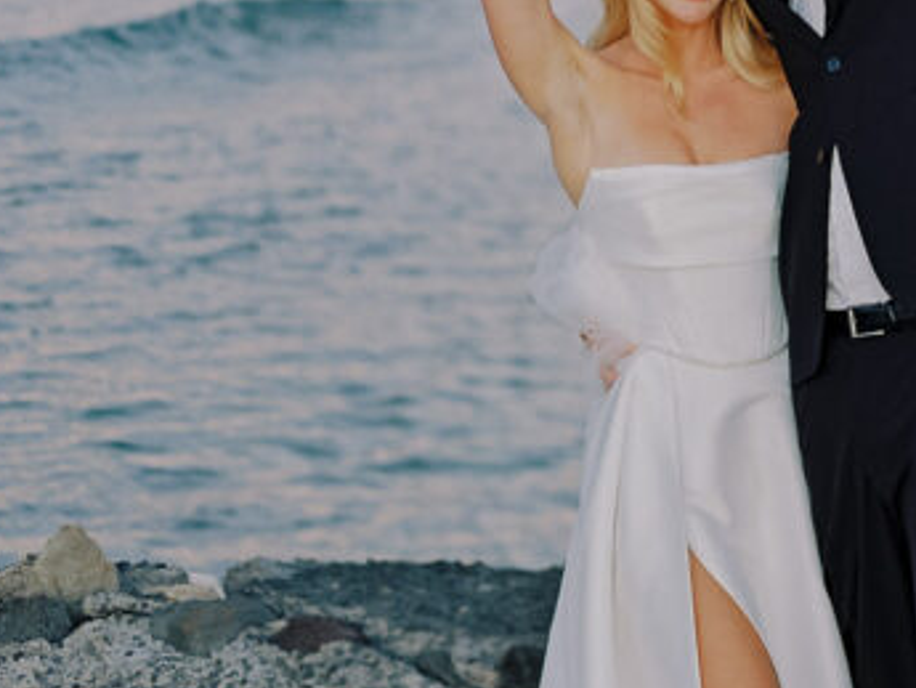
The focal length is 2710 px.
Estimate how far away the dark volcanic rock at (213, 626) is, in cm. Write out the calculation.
Edges: (151, 618), (260, 618)
Actual span ≈ 29.1 cm
Span in the image = 260 - 151 = 109 px
Depth = focal length * actual span / span in the image = 2710 * 29.1 / 109 = 723.5 cm
